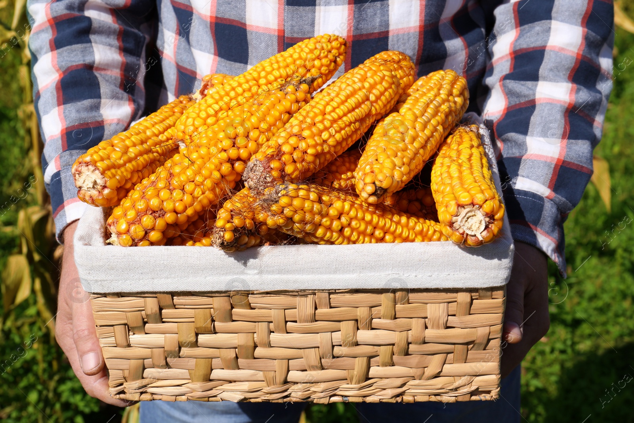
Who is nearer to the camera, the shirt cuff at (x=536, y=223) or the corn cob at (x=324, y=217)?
The corn cob
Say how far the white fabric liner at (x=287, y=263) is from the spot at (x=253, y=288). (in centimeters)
3.5 centimetres
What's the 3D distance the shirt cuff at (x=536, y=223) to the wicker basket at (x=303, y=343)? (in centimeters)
25.7 centimetres
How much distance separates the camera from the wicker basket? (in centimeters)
53.6 centimetres
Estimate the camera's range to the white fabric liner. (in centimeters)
50.3 centimetres
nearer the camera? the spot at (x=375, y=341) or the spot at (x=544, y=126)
The spot at (x=375, y=341)
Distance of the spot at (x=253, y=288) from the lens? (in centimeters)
51.2 centimetres
